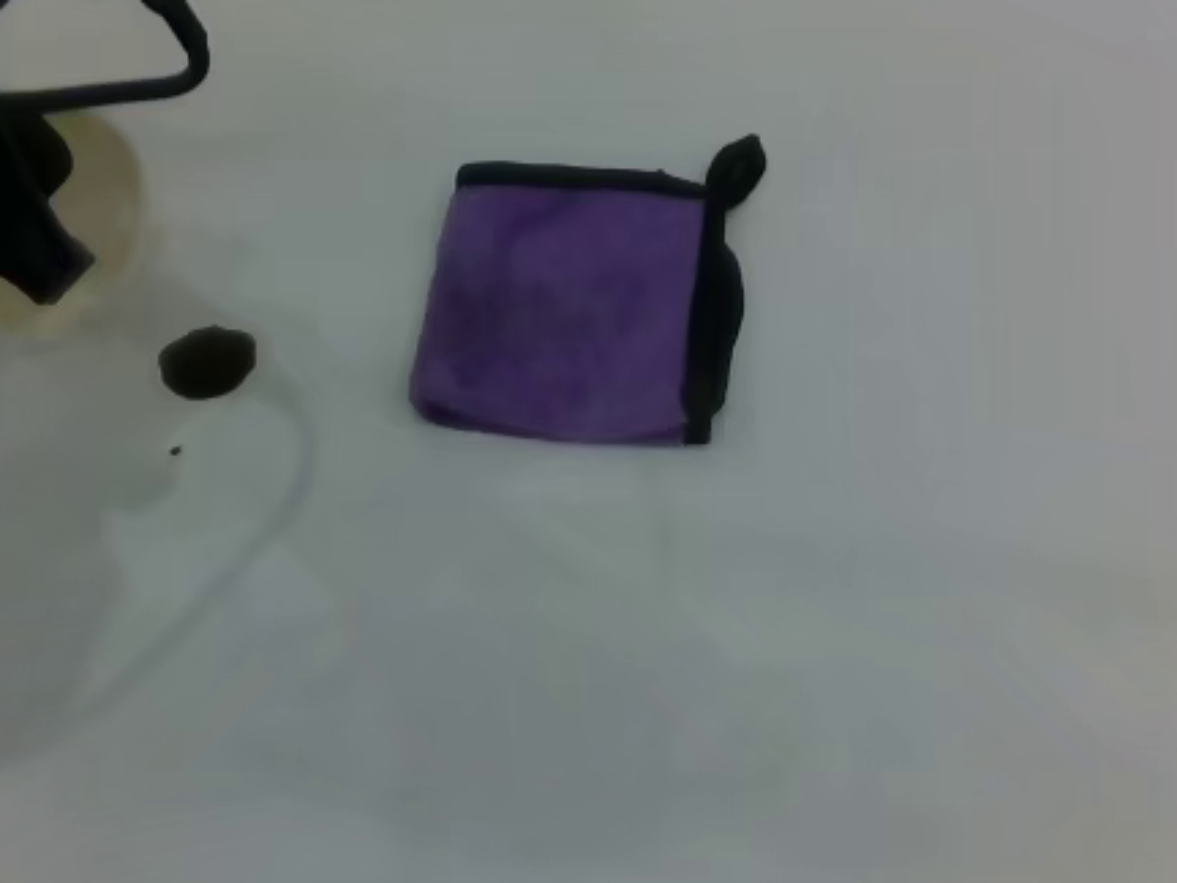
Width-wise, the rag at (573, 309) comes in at 4.5 inches.
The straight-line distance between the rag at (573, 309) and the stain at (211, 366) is 5.3 inches.
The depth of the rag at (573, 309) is 23.6 inches.
